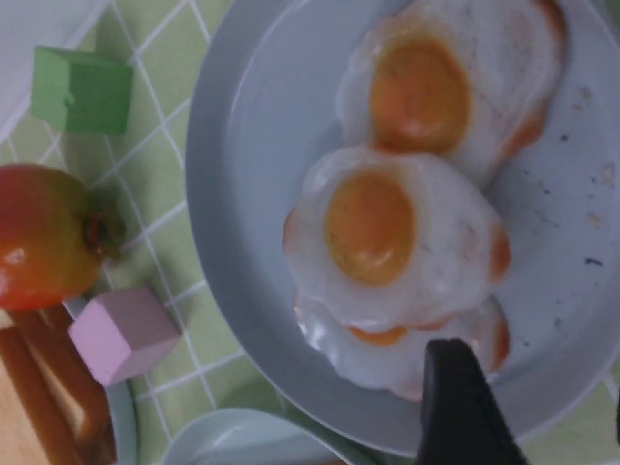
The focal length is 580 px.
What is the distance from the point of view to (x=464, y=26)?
19.2cm

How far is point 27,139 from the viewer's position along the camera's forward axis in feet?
1.252

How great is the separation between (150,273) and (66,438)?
0.103m

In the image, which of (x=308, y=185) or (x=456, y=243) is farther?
(x=308, y=185)

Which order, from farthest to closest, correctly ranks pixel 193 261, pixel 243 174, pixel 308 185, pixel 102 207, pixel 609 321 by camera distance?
pixel 102 207
pixel 193 261
pixel 243 174
pixel 308 185
pixel 609 321

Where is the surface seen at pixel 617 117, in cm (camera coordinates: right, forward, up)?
(8.8, 16.8, 3.3)

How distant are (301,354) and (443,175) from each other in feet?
0.345

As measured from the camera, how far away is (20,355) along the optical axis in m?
0.337

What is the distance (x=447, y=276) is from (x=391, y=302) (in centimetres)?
2.5

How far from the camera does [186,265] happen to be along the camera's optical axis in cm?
30.4

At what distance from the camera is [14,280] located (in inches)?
11.24

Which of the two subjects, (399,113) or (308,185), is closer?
(399,113)

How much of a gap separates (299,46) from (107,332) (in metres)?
0.167

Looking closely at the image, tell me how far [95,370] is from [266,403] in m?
0.092

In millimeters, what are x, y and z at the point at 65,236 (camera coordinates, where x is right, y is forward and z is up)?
(-122, 295, -2)

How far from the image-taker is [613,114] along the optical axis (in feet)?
0.557

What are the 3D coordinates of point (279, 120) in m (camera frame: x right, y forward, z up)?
(-0.013, 0.250, 0.048)

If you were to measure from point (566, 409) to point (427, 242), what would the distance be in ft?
0.213

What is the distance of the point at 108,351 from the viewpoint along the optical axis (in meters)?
0.294

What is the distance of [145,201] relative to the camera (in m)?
0.318

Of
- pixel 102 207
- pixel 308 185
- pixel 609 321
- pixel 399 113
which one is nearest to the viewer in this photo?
pixel 609 321

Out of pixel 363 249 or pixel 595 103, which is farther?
pixel 363 249

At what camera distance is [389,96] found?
0.208 metres
